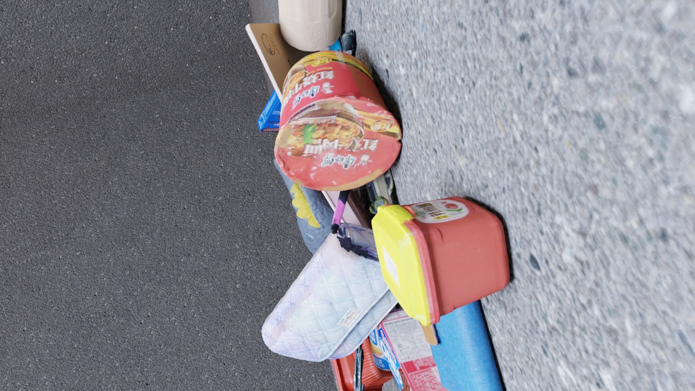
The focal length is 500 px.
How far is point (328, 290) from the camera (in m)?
0.61
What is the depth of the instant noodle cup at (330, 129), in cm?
56.8
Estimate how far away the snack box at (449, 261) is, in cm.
37.5
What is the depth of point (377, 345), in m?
0.81
